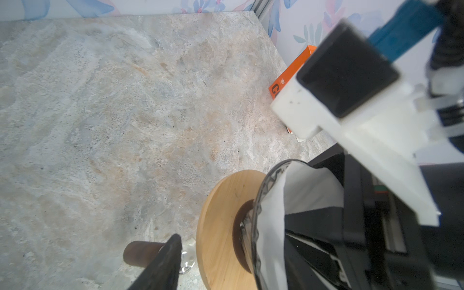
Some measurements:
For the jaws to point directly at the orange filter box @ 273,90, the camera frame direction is up.
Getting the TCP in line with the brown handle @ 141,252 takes 9 cm to the left and 7 cm down.
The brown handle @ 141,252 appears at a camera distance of 16 cm.
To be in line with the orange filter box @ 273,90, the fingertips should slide 12 cm to the right.
